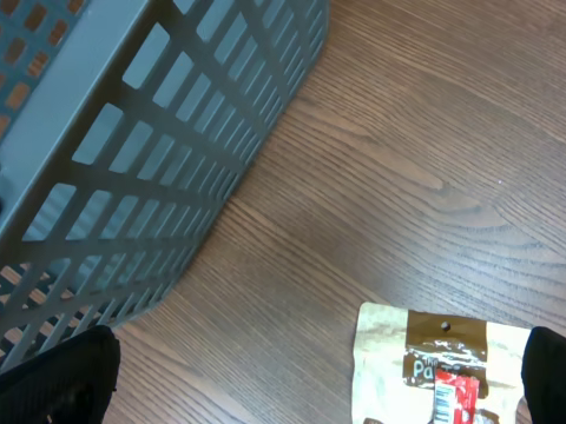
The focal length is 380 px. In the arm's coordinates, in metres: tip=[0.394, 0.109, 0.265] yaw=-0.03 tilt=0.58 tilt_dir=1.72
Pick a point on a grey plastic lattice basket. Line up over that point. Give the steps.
Grey plastic lattice basket: at (114, 99)
Spot straight below the gripper: (347, 280)
Offset right in the image ≈ -0.079 m
Offset up in the image ≈ 0.080 m
Image right, in the arm's axes = (cos(yaw), sin(yaw)) = (cos(-0.03), sin(-0.03)) = (1.000, -0.030)
Image up, in the arm's axes = (-sin(yaw), cos(yaw)) = (0.030, 1.000)
Move = offset right × image right + offset up × image up = -0.079 × (1.000, -0.030) + 0.080 × (0.030, 1.000) = (-0.077, 0.082) m
Target = tip + move = (0.394, 0.109) + (-0.077, 0.082) = (0.317, 0.191) m
Length of the move = √((-0.077)² + 0.082²) = 0.112 m
Lined up to begin with (within 0.02 m)? 0.112 ≥ 0.02, so no
